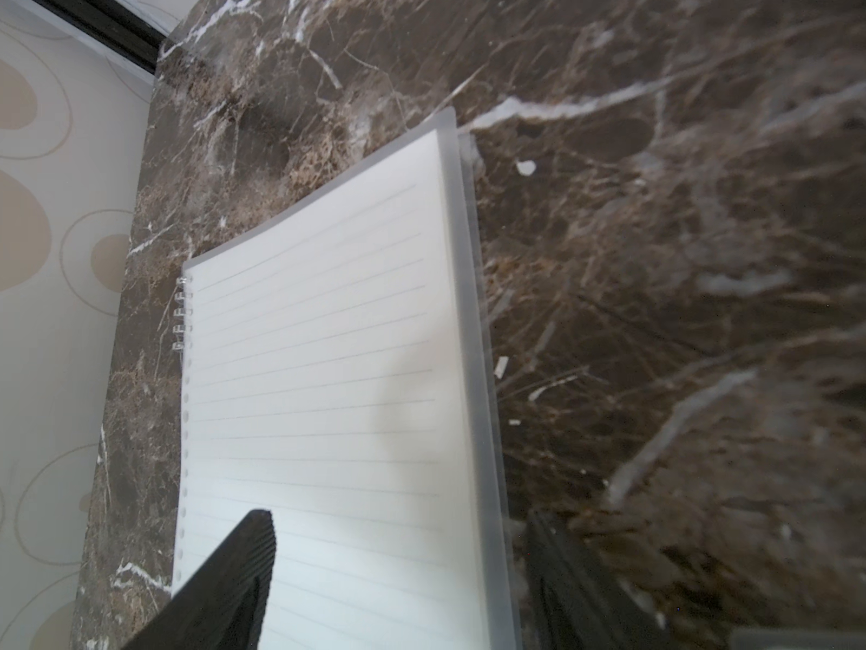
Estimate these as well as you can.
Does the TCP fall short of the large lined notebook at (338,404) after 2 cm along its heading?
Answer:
yes
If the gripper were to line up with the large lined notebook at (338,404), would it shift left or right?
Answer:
left
